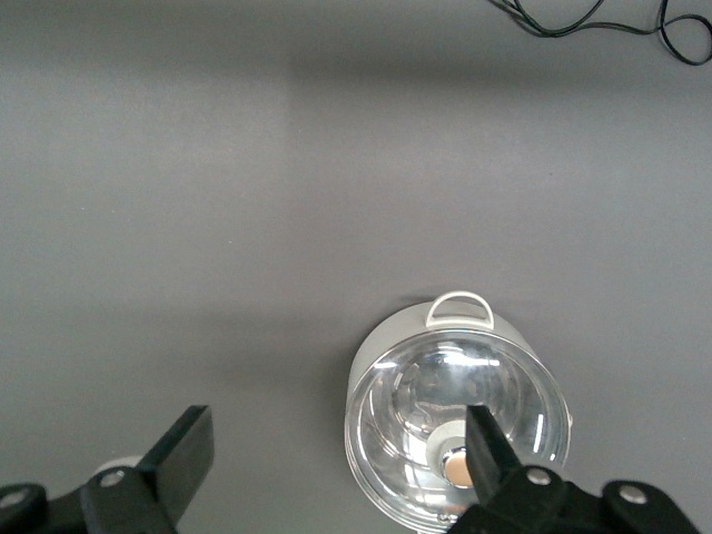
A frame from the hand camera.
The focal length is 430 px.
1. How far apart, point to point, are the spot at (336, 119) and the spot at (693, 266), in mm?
495 mm.
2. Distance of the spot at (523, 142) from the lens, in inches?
21.1 in.
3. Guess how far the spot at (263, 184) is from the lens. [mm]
559 mm.
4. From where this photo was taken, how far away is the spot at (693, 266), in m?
0.548 m.
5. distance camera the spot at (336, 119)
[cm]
54.2 cm.
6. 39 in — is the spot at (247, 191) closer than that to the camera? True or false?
True.
